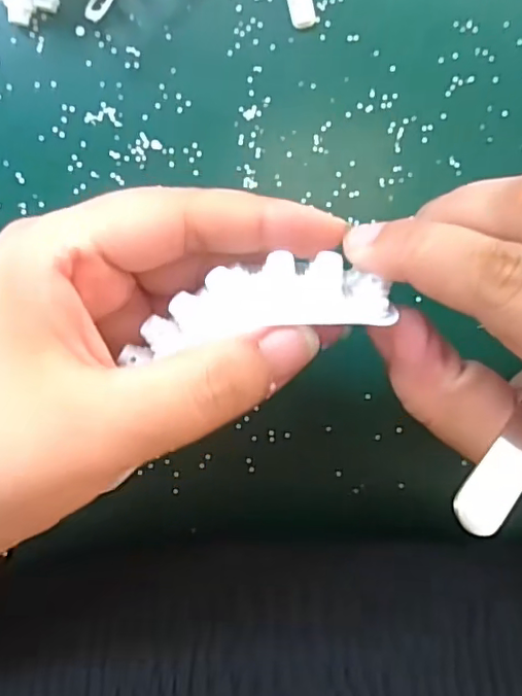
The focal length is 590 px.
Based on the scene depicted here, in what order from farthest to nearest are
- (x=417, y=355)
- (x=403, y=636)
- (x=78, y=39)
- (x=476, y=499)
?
(x=78, y=39), (x=403, y=636), (x=417, y=355), (x=476, y=499)

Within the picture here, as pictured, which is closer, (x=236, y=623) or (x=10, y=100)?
(x=236, y=623)

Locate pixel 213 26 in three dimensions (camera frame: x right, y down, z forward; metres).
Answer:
(-0.018, -0.120, 0.215)

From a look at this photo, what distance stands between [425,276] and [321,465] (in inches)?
4.62

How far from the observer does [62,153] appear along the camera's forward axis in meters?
0.221

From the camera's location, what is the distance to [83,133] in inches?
8.67

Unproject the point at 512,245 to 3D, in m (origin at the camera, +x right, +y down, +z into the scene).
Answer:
(0.055, -0.023, 0.130)

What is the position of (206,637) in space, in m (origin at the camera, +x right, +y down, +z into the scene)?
(-0.017, 0.091, 0.190)

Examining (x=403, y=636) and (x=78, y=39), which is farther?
(x=78, y=39)

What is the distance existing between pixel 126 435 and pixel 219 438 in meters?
0.106

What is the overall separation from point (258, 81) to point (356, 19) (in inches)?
1.68

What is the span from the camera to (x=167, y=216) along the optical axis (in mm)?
149

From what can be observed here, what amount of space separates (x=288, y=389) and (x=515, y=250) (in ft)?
0.404

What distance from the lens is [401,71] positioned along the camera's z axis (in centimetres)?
21.7

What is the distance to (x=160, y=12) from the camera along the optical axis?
8.41 inches

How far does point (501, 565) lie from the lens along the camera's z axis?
21.2 cm

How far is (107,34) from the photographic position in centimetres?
21.5

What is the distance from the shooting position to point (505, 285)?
0.420 ft

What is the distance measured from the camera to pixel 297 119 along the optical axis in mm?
219

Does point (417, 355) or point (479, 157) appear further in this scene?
point (479, 157)

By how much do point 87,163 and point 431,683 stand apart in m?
0.212

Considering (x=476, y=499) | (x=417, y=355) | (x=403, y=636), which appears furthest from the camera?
(x=403, y=636)

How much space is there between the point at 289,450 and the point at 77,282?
0.119 metres
